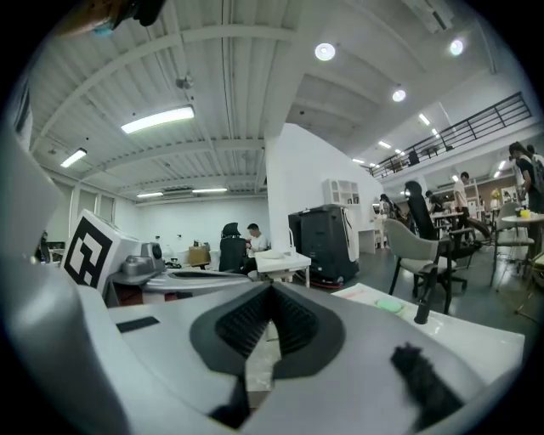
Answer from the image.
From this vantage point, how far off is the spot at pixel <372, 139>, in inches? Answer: approx. 187.9 in
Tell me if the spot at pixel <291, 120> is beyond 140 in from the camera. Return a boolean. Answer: true
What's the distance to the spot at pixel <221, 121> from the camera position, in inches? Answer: approx. 67.2 in
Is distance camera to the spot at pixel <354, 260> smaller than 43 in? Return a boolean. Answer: false
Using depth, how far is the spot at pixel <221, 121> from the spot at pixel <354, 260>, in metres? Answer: approx. 2.941 m
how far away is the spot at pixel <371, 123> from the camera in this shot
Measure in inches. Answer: approx. 174.4 in
